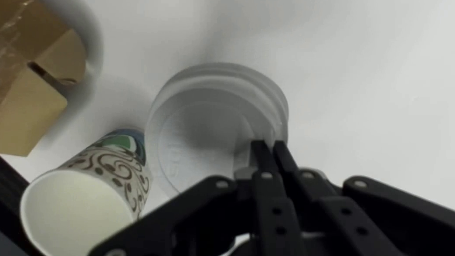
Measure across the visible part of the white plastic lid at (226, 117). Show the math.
Actual size ≈ 8.0 cm
Edges: (145, 143), (286, 99)
Apparent size = √((286 − 145)² + (143 − 99)²) = 148 px
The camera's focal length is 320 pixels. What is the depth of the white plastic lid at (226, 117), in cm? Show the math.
Distance = focal length × actual size ÷ apparent size = 320 × 8.0 ÷ 148 = 17.3 cm
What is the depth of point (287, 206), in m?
0.100
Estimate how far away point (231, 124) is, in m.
0.163
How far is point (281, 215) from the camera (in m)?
0.096
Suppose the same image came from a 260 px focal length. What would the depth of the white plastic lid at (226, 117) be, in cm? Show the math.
Distance = focal length × actual size ÷ apparent size = 260 × 8.0 ÷ 148 = 14.1 cm
